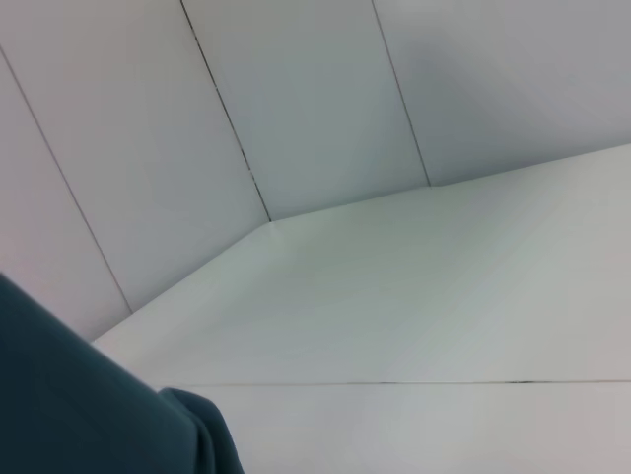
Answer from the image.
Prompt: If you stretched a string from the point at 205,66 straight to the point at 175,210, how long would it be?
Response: Approximately 12.1 inches

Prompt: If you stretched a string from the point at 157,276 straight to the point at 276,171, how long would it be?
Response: Approximately 12.7 inches

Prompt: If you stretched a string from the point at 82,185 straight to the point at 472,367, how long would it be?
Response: Approximately 29.4 inches

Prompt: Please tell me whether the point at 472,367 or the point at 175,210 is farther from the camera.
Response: The point at 175,210

